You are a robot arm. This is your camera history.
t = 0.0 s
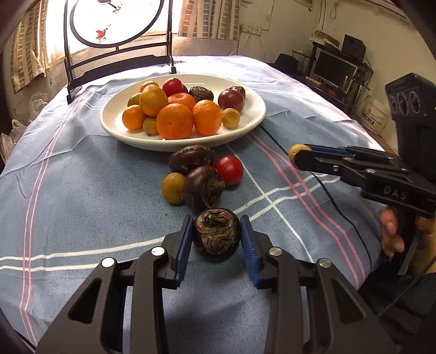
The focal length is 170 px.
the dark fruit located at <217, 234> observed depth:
10.3 cm.
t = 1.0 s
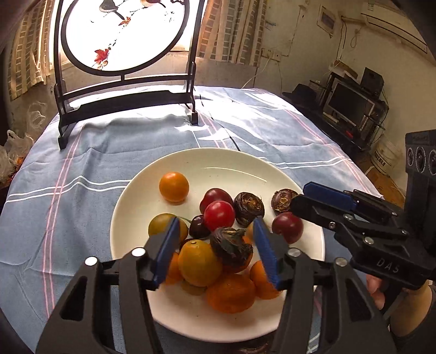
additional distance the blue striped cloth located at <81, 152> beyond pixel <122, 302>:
21.1 cm.
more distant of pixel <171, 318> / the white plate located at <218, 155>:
The white plate located at <218, 155>.
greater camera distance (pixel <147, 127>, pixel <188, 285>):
Pixel <147, 127>.
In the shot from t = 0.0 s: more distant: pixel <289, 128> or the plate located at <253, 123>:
Pixel <289, 128>.
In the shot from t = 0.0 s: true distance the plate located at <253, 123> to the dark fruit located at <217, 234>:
13.9 cm.
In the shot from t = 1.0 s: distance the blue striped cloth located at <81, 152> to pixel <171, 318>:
32.2 cm.
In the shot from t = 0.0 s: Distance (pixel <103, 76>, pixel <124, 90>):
27.2 cm.
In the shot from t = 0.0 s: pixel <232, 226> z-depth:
10.8 cm.
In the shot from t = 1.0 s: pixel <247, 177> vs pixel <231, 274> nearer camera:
Pixel <231, 274>.
